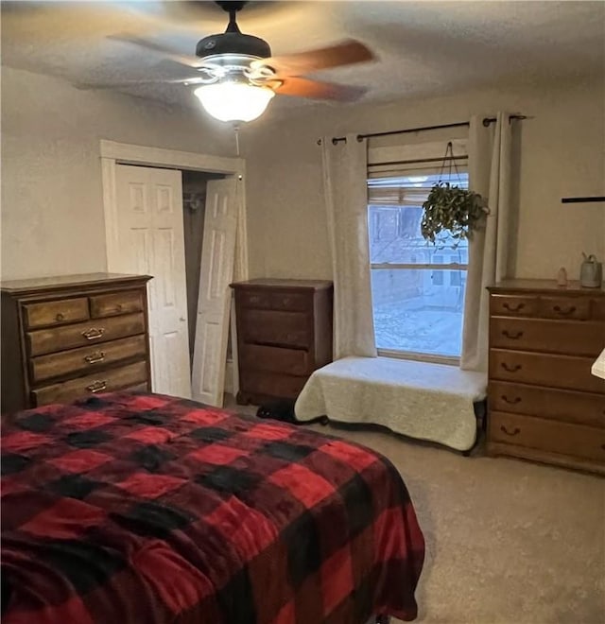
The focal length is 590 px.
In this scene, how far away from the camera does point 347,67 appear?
3330 millimetres

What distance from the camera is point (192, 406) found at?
8.14ft

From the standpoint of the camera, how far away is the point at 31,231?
3531mm

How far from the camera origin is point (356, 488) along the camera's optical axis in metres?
1.87

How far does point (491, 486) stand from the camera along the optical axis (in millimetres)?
3355

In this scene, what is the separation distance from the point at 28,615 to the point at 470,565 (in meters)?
2.00

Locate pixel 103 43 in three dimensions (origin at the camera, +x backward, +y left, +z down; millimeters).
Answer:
(-2838, 961, -1294)

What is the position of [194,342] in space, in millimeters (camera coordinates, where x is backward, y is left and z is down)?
(-5270, 971, 276)

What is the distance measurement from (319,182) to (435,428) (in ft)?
7.23

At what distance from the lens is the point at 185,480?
174 centimetres

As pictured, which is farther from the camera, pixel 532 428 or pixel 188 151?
pixel 188 151

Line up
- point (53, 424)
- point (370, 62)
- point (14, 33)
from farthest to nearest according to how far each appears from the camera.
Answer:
1. point (370, 62)
2. point (14, 33)
3. point (53, 424)

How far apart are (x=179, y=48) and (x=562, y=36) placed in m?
1.86

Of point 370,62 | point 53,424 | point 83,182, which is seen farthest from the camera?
point 83,182

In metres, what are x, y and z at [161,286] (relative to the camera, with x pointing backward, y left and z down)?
(-4.46, 1.07, -0.20)

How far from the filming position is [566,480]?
3.39 meters

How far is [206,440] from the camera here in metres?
2.07

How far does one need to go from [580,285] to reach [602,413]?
2.51 ft

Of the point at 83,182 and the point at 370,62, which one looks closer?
the point at 370,62

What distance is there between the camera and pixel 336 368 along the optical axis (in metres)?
4.38

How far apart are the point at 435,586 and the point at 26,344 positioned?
2.26 m

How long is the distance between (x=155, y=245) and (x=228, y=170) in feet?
3.34

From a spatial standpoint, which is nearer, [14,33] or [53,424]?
[53,424]
